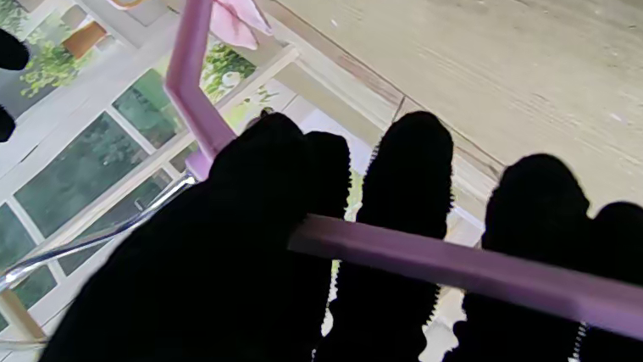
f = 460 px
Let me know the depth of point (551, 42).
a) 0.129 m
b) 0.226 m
b)
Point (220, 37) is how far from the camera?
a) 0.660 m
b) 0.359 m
a)
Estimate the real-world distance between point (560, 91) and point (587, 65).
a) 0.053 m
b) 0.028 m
b)
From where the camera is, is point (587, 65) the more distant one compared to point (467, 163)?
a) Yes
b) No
b)
